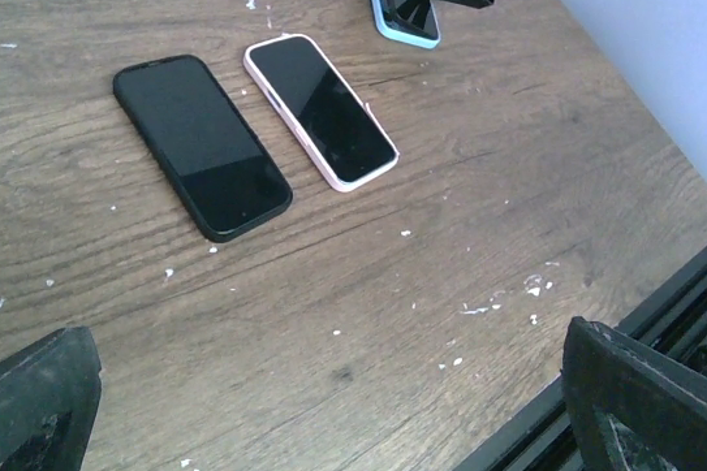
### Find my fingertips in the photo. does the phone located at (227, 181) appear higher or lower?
higher

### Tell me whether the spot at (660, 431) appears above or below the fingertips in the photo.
below

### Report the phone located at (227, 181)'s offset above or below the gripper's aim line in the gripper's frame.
3.5 inches down

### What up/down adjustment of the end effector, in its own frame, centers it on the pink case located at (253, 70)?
1.3 inches down

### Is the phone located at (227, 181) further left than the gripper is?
yes

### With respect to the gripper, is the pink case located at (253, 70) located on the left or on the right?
left

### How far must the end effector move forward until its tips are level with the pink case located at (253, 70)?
13.9 inches

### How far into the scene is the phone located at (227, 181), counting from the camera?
14.4 inches

